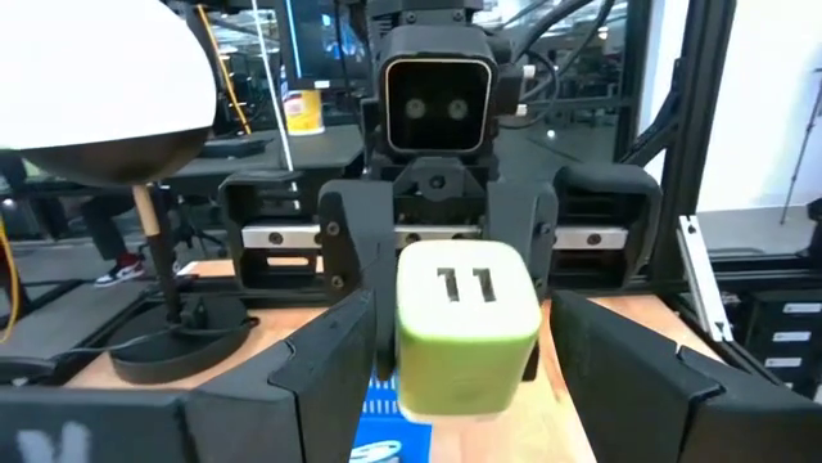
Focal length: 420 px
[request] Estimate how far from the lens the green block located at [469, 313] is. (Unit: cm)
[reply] 9.8 centimeters
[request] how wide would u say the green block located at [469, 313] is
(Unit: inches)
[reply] 1.3 inches
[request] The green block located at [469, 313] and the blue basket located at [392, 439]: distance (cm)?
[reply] 30.5 centimeters
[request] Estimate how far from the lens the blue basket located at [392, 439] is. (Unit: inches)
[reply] 14.1 inches
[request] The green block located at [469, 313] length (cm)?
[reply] 4.7 centimeters
